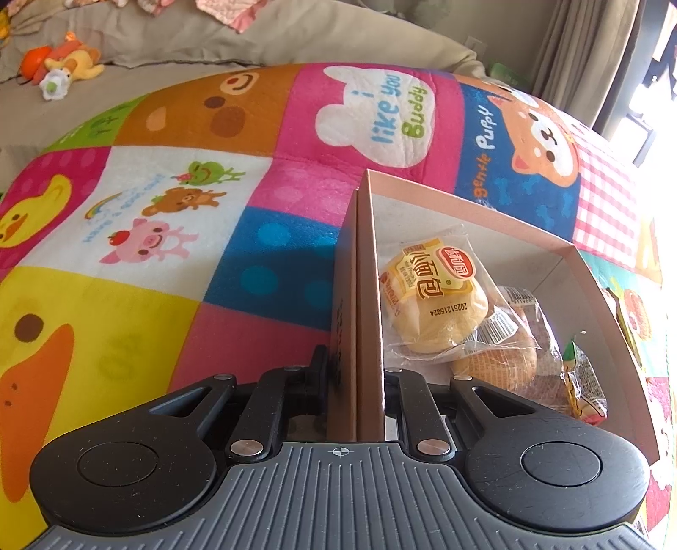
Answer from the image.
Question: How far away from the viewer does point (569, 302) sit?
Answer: 20.1 cm.

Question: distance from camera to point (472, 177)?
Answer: About 32.4 cm from the camera.

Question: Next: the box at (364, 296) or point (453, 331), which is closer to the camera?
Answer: It looks like the box at (364, 296) is nearer.

